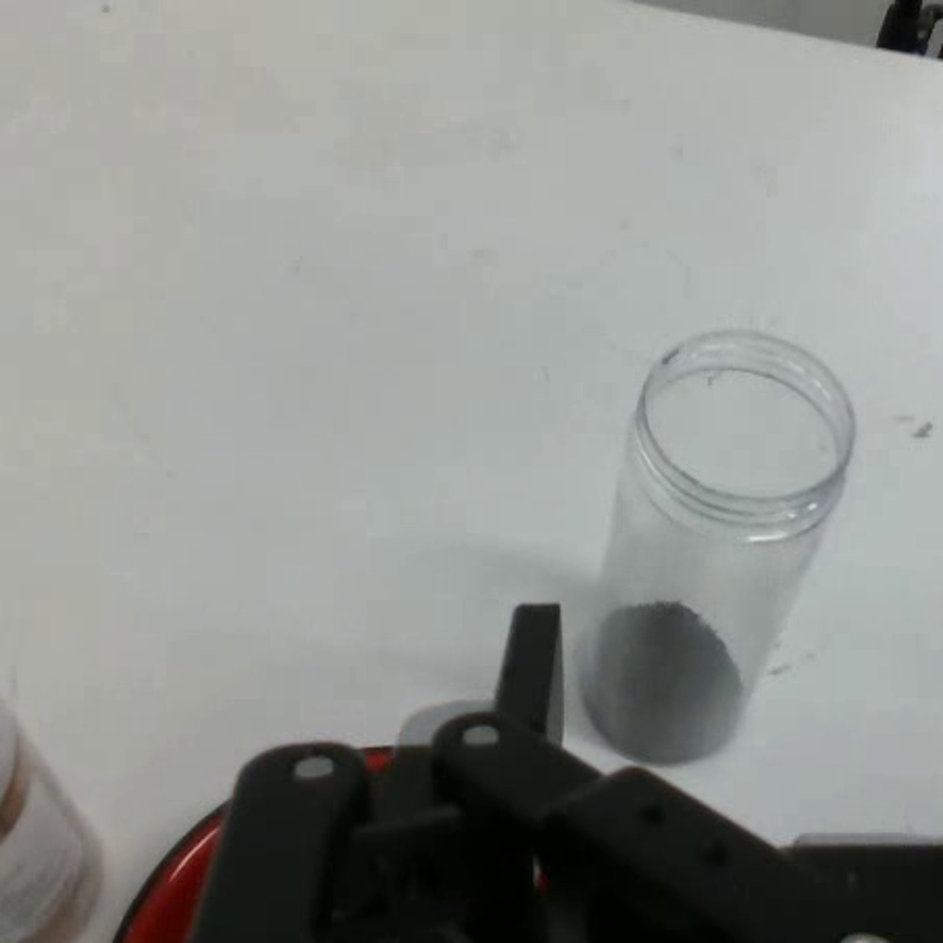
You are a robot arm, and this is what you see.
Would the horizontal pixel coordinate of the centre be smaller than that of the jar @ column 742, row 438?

yes

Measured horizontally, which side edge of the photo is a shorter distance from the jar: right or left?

right

